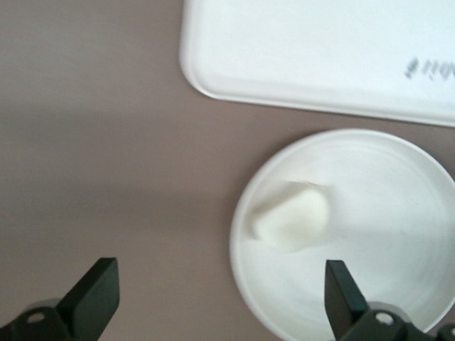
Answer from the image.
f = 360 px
Prompt: Determine whether the tray seen at (x=392, y=20) or the plate seen at (x=399, y=229) is closer to the gripper's fingertip.
Response: plate

